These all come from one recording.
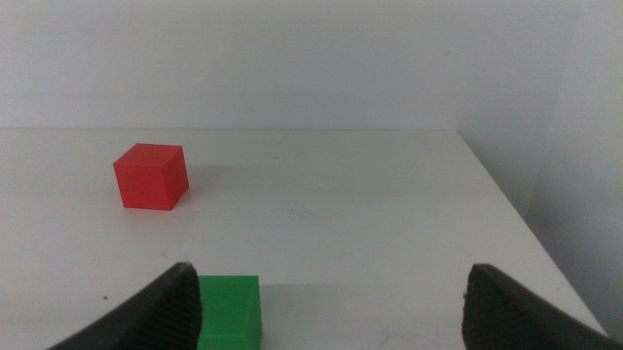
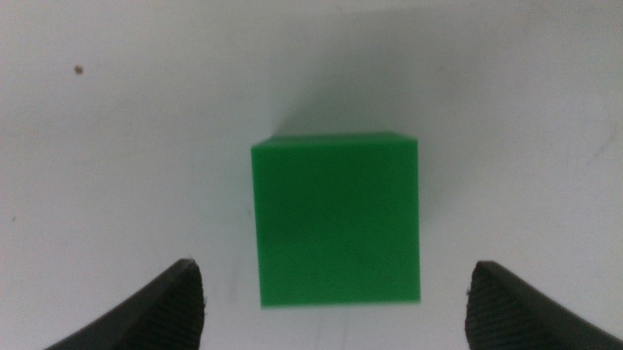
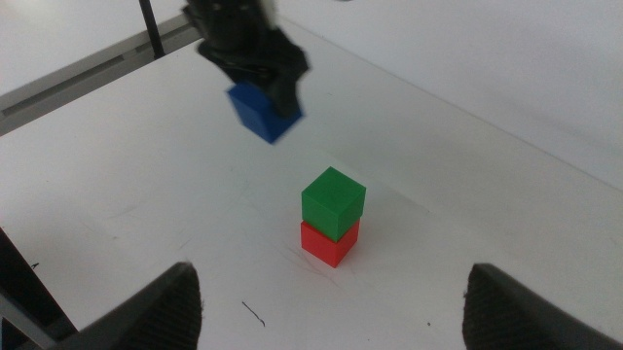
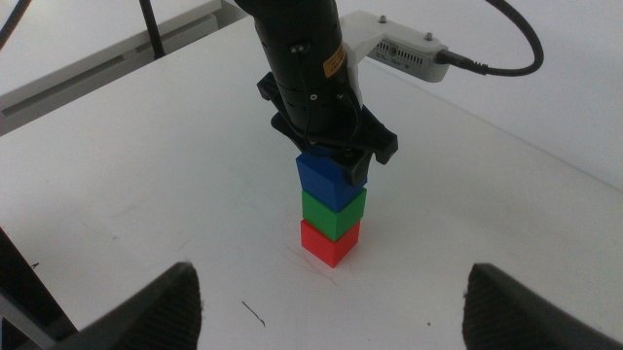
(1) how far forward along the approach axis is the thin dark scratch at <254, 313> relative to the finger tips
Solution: About 29.8 cm along the axis.
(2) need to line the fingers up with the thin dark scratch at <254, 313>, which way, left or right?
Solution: The answer is left.
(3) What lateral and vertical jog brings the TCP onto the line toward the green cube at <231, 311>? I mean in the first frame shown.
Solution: Jog 5.5 cm left and 9.8 cm down.
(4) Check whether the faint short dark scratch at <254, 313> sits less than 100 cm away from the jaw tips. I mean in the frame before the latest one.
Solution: Yes.
